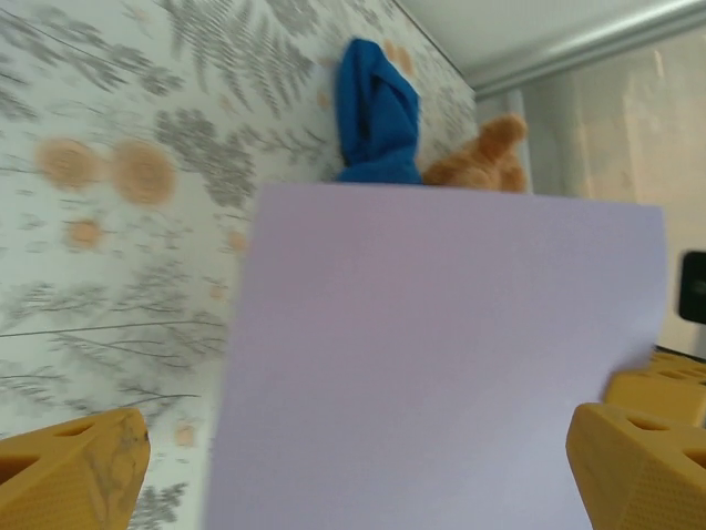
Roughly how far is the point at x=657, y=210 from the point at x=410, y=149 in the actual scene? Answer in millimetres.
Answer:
228 mm
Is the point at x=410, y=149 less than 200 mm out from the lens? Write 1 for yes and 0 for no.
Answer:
0
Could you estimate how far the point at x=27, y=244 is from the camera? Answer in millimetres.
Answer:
212 mm
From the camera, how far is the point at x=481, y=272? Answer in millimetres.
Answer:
167 mm
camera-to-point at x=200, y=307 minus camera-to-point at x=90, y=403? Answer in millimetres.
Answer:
60 mm
